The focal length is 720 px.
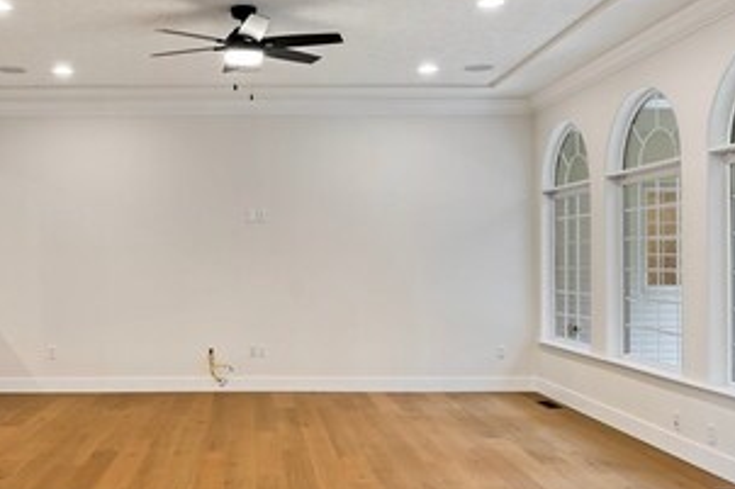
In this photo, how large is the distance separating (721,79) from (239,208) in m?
4.13

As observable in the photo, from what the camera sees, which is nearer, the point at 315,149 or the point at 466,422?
the point at 466,422

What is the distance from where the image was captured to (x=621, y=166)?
20.2 feet

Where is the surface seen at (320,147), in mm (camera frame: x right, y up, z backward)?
(-506, 962, -7222)

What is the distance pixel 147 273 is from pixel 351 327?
82.5 inches

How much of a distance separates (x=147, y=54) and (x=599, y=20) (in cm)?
323

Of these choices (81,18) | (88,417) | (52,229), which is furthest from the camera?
(52,229)

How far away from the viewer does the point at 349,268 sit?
724 centimetres

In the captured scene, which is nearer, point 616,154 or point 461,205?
point 616,154

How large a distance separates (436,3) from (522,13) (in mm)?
638

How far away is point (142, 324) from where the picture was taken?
6.87 metres

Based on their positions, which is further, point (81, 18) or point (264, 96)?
point (264, 96)

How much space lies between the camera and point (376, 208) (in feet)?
23.9

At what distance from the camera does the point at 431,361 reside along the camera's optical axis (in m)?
7.33

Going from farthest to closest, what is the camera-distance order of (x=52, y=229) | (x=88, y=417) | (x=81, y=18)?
1. (x=52, y=229)
2. (x=88, y=417)
3. (x=81, y=18)

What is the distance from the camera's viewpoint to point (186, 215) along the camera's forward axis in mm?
6987

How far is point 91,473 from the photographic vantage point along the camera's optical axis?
13.8 feet

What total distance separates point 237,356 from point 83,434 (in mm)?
2073

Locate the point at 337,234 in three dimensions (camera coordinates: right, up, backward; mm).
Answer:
(-337, 91, -7222)

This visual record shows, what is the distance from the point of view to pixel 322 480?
429cm

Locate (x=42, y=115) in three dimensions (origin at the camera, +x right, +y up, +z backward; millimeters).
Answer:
(-3208, 1274, -6737)

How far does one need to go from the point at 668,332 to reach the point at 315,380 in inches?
123

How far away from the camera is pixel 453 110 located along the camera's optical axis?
7396 millimetres
